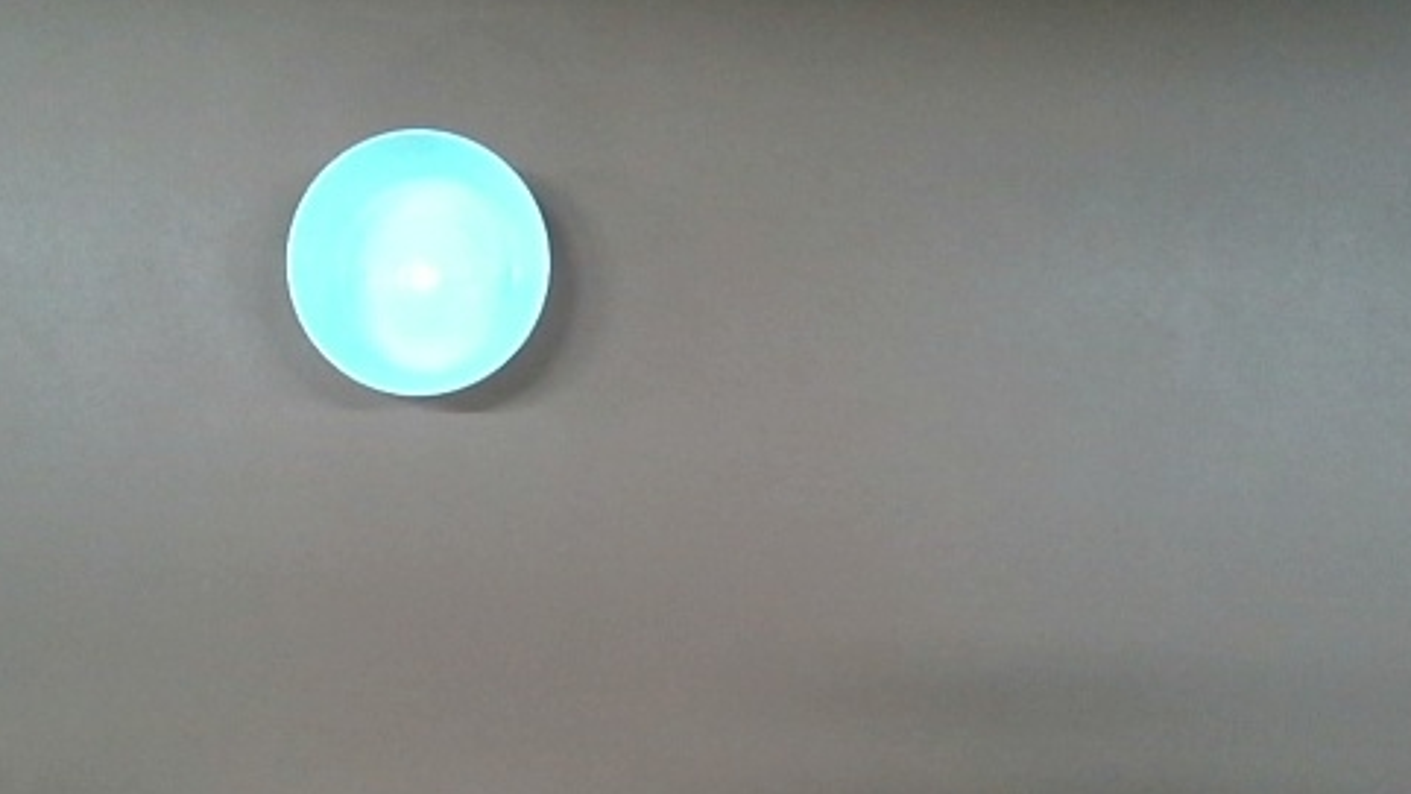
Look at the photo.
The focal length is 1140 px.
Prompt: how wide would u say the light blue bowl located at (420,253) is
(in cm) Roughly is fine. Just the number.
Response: 12

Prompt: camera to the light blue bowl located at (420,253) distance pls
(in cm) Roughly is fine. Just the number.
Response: 55

